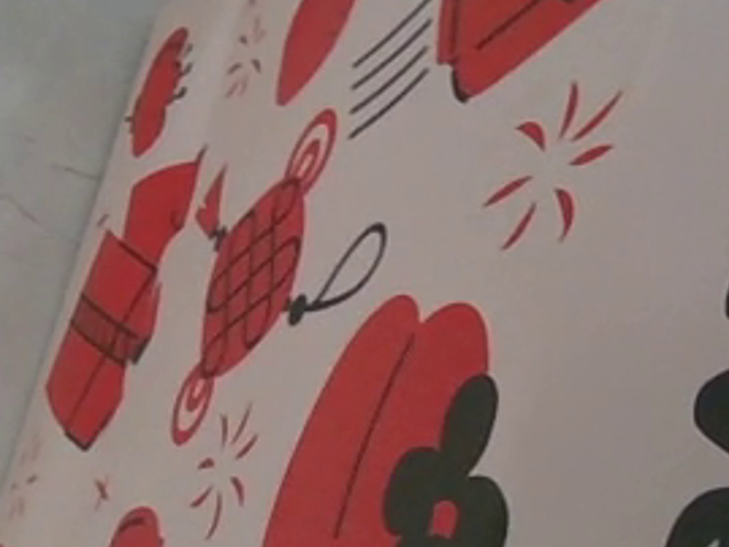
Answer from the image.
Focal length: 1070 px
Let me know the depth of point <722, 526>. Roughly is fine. Approximately 3in.
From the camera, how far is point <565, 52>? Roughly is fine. Approximately 5in.
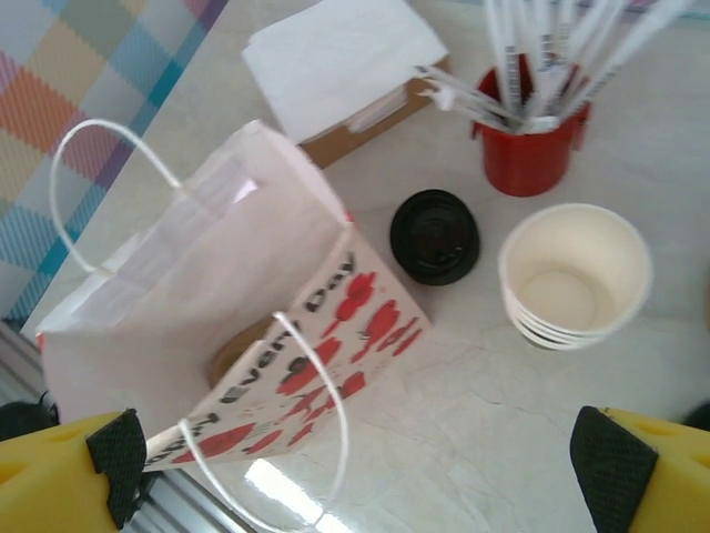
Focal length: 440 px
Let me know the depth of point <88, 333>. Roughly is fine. Approximately 12in.
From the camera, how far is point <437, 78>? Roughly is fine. Approximately 14in.
